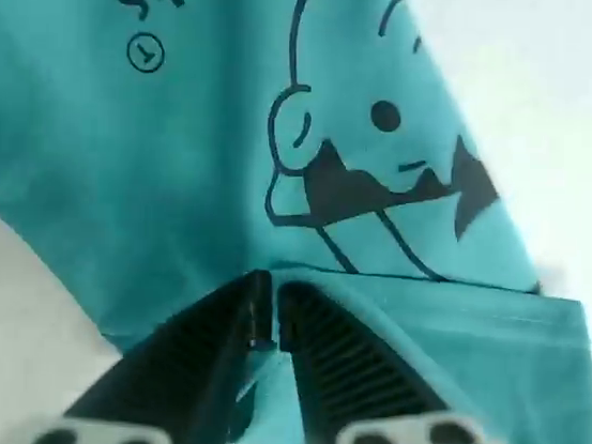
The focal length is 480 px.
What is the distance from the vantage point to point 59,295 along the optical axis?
170mm

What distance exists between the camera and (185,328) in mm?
107

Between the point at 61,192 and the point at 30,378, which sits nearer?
the point at 61,192

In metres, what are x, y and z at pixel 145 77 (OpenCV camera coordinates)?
(-0.047, -0.045, 0.152)

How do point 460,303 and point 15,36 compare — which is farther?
point 460,303

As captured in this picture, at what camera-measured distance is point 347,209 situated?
16.6 cm

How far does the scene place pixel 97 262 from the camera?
15.7 centimetres

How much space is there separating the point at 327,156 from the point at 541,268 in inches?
3.53

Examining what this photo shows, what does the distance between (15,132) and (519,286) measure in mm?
177

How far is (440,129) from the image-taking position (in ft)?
0.532

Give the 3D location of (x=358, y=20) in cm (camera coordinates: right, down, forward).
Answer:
(2.0, -6.3, 15.2)

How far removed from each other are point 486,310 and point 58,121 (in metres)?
0.157

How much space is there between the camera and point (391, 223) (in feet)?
0.549

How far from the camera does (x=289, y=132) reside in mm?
157

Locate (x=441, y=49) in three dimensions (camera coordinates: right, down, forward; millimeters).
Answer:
(48, -57, 159)

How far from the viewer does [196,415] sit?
8.3 cm

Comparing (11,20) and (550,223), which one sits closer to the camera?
(11,20)

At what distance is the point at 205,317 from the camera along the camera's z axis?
11.2cm

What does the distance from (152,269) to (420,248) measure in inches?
3.60

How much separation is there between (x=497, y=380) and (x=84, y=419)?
0.150 m

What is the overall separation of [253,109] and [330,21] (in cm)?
3.6
